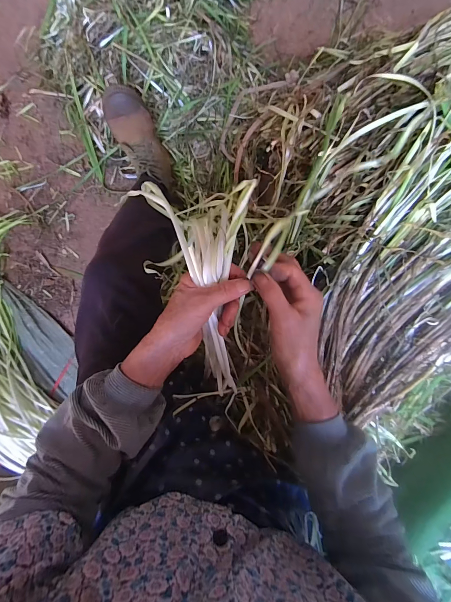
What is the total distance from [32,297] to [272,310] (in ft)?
2.15

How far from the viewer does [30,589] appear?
0.680ft

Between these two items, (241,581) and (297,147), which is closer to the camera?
(241,581)

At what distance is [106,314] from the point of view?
37.4 centimetres

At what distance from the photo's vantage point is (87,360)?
39.4 cm

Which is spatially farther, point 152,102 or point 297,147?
point 152,102

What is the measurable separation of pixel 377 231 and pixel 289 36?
80.5 centimetres

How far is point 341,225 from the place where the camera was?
1.371 feet

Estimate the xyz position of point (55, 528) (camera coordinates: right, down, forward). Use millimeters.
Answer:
(-143, 190, 254)

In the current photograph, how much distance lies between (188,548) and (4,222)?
2.641ft

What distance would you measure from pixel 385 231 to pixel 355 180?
8.0 centimetres

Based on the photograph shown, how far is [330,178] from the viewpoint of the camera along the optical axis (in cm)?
42.2

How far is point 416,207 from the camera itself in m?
0.37

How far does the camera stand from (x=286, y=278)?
0.30 m

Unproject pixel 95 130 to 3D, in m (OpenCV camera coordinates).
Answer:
(-0.321, -0.420, 0.748)

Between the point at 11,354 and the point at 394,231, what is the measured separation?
30.19 inches

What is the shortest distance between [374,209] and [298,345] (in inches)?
8.72

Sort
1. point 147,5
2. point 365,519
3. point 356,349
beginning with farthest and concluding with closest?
point 147,5, point 356,349, point 365,519

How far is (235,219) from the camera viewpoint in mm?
322

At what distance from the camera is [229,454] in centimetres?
41.3

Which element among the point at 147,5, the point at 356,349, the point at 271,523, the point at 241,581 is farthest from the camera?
the point at 147,5

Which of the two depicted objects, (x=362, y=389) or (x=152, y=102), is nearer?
(x=362, y=389)

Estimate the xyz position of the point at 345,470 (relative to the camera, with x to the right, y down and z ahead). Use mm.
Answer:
(117, 165, 296)
